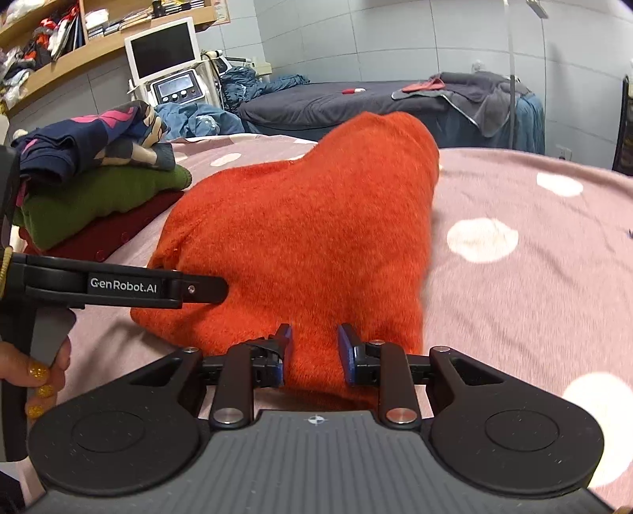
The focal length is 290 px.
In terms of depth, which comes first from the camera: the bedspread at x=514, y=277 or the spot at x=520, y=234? bedspread at x=514, y=277
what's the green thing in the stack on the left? a folded piece of clothing or cloth
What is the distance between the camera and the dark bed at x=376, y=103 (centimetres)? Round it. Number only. 82
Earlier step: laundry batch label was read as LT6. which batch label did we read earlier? LT6
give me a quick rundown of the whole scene A hand-held gripper is over a bed with a pink polka dot cover, its jaws at a folded orange item, and a pile of folded clothes sits on the left. Behind it there's a dark bed with clothes on it, a monitor with medical-looking equipment, and a wooden shelf on a pale panelled wall.
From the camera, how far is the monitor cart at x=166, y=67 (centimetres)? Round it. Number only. 99
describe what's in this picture A black gripper is positioned at a folded orange fuzzy cloth on a pink bedspread with white dots, with a stack of folded clothes to the left.
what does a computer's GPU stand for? graphics processing unit
